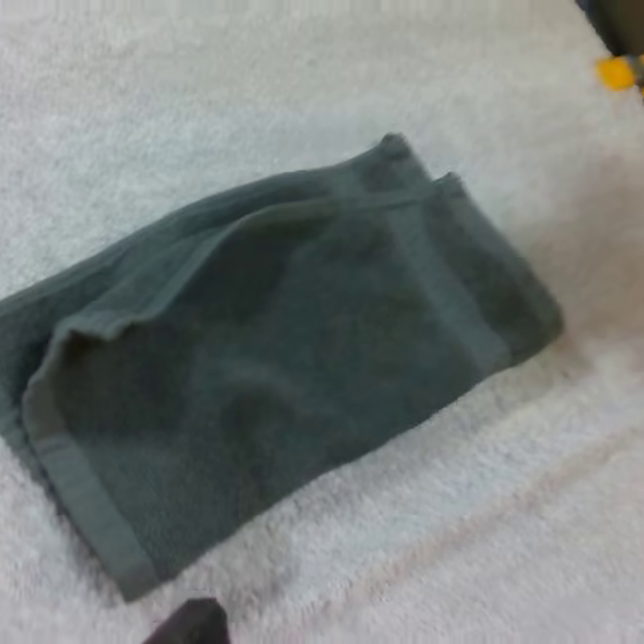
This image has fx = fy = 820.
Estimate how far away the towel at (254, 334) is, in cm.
34.6
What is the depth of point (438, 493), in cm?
36.4
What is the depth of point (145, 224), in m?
0.339
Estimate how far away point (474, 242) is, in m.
0.429
